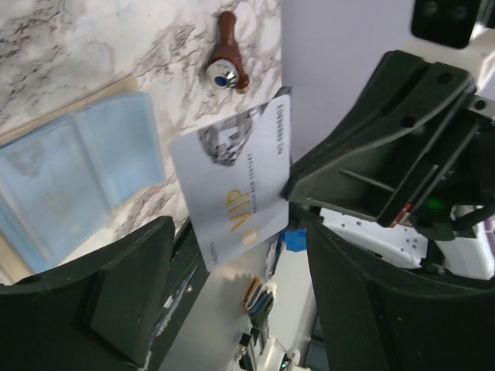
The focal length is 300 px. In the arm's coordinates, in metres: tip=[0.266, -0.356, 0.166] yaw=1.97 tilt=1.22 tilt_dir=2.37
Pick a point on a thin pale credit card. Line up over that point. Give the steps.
Thin pale credit card: pixel (233, 164)
Going straight down, the gripper lands at: (234, 226)
Gap right in the image ~ -0.006 m
Gap up in the image ~ 0.036 m
Image right, in the arm's axes = (cos(yaw), sin(yaw)) = (cos(1.97), sin(1.97)) = (-0.389, 0.921)
Image up, in the arm's axes = (-sin(yaw), cos(yaw)) = (-0.921, -0.389)
Move = gap right * image right + gap up * image up = -0.006 * (-0.389, 0.921) + 0.036 * (-0.921, -0.389) = (-0.031, -0.020) m
Target = tip + move = (0.266, -0.356) + (-0.031, -0.020) = (0.235, -0.376) m
Distance to move = sqrt((-0.031)**2 + (-0.020)**2) = 0.037 m
Lined up before moving (within 0.02 m)? 0.037 >= 0.02, so no
